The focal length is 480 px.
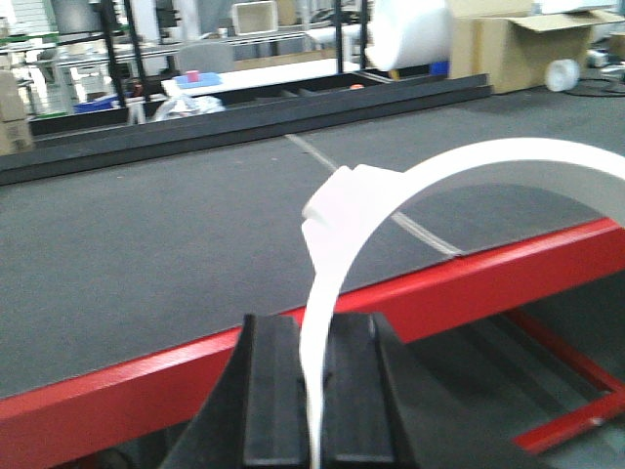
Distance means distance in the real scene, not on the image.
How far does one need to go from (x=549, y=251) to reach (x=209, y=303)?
0.486 metres

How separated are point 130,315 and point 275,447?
634mm

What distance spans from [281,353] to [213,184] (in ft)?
3.367

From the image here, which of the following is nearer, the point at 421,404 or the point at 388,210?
the point at 421,404

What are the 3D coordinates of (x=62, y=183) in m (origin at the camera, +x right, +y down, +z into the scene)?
(-0.614, -0.093, 1.212)

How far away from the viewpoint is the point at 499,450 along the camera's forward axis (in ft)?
0.221

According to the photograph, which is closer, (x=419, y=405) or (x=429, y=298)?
(x=419, y=405)

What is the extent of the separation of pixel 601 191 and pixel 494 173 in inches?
1.14

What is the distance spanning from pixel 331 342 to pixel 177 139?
4.388 feet

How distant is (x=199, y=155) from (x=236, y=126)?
0.165 metres

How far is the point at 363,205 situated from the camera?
124mm

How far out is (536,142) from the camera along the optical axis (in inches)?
4.82

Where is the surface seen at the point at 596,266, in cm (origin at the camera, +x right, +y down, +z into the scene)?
(43.2, 6.9, 74.5)

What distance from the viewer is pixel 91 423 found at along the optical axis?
1.759ft

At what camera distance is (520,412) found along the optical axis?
88.12 inches

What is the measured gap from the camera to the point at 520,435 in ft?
7.030

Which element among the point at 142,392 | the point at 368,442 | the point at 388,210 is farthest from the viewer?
the point at 142,392

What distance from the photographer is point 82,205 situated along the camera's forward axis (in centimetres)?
105.0

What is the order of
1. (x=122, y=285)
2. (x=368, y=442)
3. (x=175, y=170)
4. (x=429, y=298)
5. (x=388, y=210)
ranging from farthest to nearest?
(x=175, y=170)
(x=122, y=285)
(x=429, y=298)
(x=388, y=210)
(x=368, y=442)

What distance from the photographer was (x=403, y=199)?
0.385ft

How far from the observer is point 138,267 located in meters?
0.778

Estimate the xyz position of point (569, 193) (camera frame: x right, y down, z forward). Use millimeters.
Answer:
(72, -8, 137)

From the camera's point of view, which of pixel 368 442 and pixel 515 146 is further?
pixel 515 146
